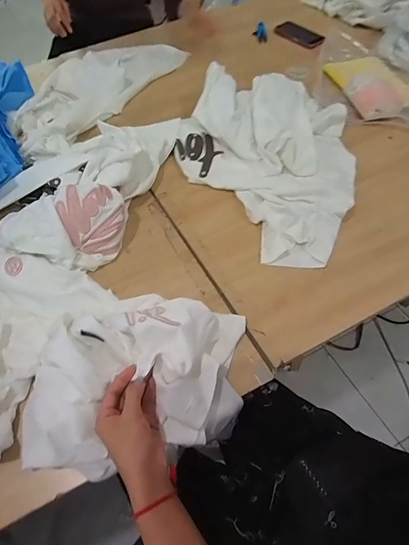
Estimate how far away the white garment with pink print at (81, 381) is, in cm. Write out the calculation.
Endpoints: (25, 404), (242, 404)
Actual size ~ 34.3 cm
Size in the image = 242 - 25 = 217 px
Focal length ~ 330 px
Distance from the camera = focal length * actual size / size in the image = 330 * 34.3 / 217 = 52.2 cm
